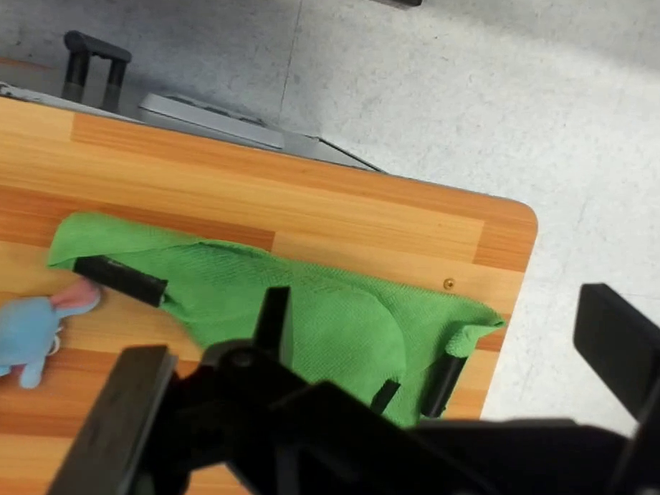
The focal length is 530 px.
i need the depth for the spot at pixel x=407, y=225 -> That's 12.9 in.
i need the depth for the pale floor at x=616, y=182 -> That's 39.5 in.
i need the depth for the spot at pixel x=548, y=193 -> That's 38.9 in.
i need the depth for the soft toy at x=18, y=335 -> That's 11.8 in.
